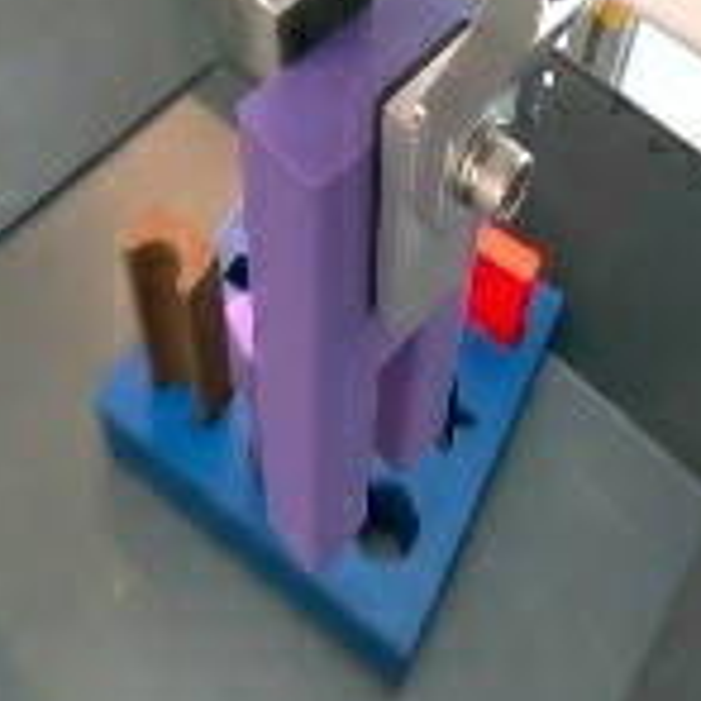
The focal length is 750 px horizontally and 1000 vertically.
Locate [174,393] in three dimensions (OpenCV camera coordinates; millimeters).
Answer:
(-112, 21, 471)

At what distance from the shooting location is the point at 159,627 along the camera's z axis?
0.45 m

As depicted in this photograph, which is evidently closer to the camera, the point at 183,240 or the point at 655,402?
the point at 183,240

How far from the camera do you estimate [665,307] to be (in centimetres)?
49.7

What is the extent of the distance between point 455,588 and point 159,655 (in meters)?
0.19

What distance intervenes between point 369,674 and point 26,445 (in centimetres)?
26.1

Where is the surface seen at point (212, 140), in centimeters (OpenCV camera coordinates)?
(-12.0, -13.6, 64.6)

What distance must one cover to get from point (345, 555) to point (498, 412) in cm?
12.5

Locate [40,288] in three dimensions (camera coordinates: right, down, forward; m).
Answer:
(-0.238, -0.036, 0.565)

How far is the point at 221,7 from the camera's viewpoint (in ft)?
2.18

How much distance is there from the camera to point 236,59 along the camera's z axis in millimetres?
677

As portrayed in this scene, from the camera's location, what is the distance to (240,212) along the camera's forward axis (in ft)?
1.78

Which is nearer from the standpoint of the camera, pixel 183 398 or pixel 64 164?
pixel 183 398

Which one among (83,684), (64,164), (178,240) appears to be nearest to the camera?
(178,240)

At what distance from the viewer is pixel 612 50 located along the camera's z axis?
1.734 ft

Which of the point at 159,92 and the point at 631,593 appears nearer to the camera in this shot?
the point at 631,593

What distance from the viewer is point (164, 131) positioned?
64.8 centimetres

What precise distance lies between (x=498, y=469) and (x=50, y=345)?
33.1cm

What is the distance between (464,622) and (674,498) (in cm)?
16.7

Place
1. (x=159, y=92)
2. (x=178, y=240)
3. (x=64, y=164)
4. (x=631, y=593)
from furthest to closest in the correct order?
1. (x=159, y=92)
2. (x=64, y=164)
3. (x=631, y=593)
4. (x=178, y=240)

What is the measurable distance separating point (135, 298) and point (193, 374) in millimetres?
45

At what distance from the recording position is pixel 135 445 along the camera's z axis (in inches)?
18.32

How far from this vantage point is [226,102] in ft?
2.20
